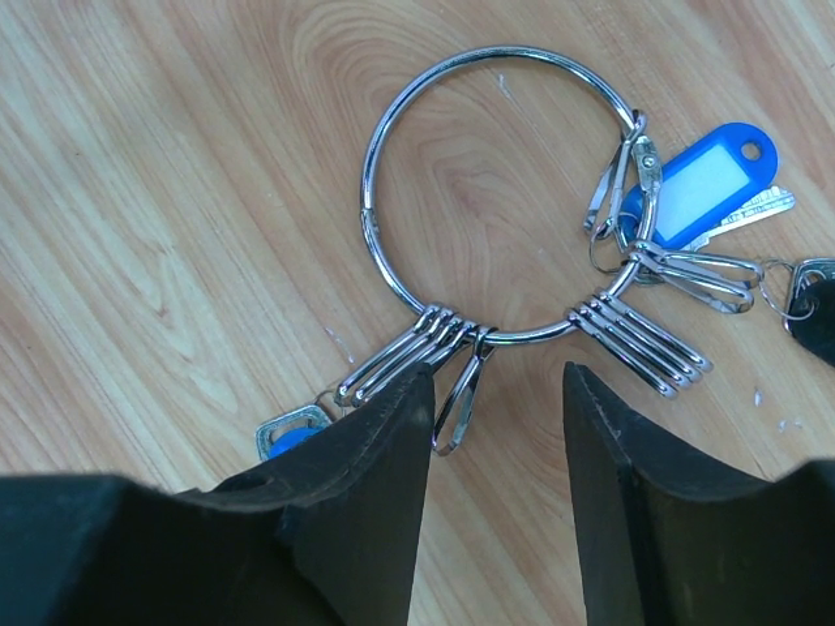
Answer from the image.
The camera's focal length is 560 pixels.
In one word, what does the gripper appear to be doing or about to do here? Grasping
How far do I shift left or right to line up with the blue-tagged key located at column 703, row 183 in centimetres? A rough figure will do. right by 6 cm
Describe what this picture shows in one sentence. A dark two-fingered gripper is positioned over a large metal ring holding several metal clips, with keys and a blue tag attached, on a wood-grain surface.
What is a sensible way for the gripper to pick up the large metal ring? Grip the bare part of the hoop, away from the hanging clips, and lift slowly so nothing snags.
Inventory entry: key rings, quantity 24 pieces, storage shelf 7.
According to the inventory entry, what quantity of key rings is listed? The entry lists 24 pieces.
